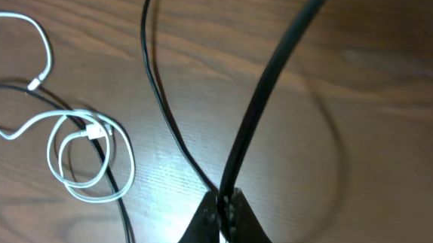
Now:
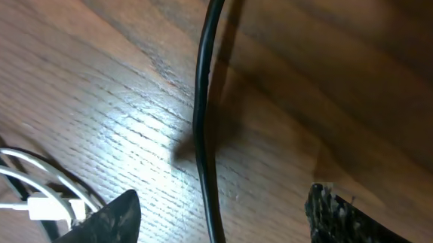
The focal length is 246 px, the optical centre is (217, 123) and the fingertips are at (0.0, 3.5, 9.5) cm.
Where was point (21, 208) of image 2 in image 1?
[84, 134]
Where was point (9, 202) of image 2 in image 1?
[78, 131]
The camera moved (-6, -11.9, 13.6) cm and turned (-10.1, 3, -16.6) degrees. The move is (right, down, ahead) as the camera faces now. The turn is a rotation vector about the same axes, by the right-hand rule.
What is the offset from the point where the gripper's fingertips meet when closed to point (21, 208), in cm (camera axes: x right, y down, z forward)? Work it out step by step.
In image 1: (84, 134)
Lens distortion: small
Without the rotation = (84, 134) rotated by (10.1, -3, 16.6) degrees = (73, 48)
Disparity in y = 48 - 208 = -160 px
Pixels from centre = 48 - 123 = -75 px
Depth = (focal length * move down - pixels from centre * move ahead) / disparity = (246 * (-11.9) - (-75) * 13.6) / (-160) = (-2927.4 - (-1020)) / (-160) = -1907.4 / (-160) = 11.9 cm
Right of the camera = (x - centre x) * depth / focal length = (21 - 217) * 11.9 / 246 = -9.5 cm
Down from the camera = (y - centre y) * depth / focal length = (208 - 123) * 11.9 / 246 = 4.1 cm
From the fingertips = (right, down, depth) - fingertips = (-9.5, 4.1, 11.9) - (0.0, 3.5, 9.5) = (-9.5, 0.6, 2.4) cm
Between the fingers? no
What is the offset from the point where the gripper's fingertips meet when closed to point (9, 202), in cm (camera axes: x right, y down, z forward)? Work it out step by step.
In image 1: (78, 131)
Lens distortion: small
Without the rotation = (78, 131) rotated by (10.1, -3, 16.6) degrees = (67, 43)
Disparity in y = 43 - 202 = -159 px
Pixels from centre = 43 - 123 = -80 px
Depth = (focal length * move down - pixels from centre * move ahead) / disparity = (246 * (-11.9) - (-80) * 13.6) / (-159) = (-2927.4 - (-1088)) / (-159) = -1839.4 / (-159) = 11.6 cm
Right of the camera ≈ -10.0 cm
Down from the camera ≈ 3.8 cm
From the fingertips = (right, down, depth) - fingertips = (-10.0, 3.8, 11.6) - (0.0, 3.5, 9.5) = (-10.0, 0.3, 2.1) cm
Between the fingers? no
